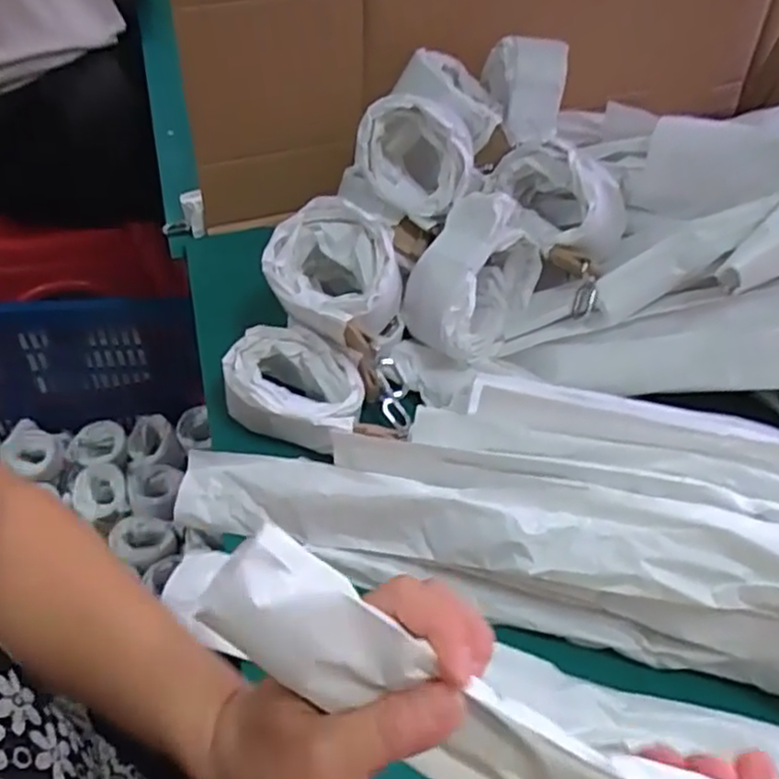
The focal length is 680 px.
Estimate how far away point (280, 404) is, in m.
0.488
